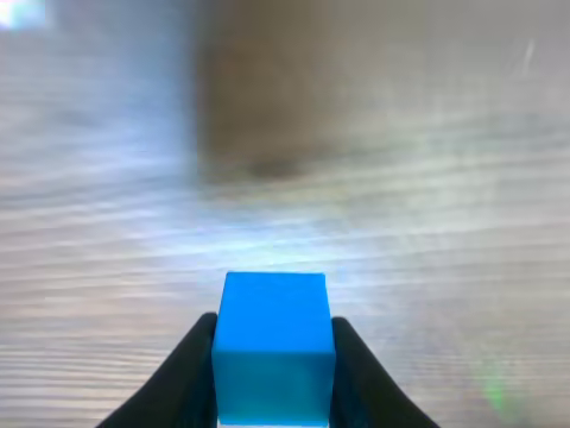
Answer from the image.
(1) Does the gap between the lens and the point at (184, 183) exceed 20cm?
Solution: Nope
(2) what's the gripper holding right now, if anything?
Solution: it's holding a blue cube between its two dark fingers.
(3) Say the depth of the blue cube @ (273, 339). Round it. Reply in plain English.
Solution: It's roughly 8cm from the lens.
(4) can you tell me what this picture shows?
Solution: a close-up of a gripper with dark fingers holding a blue cube over a blurry, shiny, brownish-grey surface.
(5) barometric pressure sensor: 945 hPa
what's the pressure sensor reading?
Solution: the pressure sensor reads 945 hPa.
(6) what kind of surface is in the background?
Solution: a blurry, wood-like surface
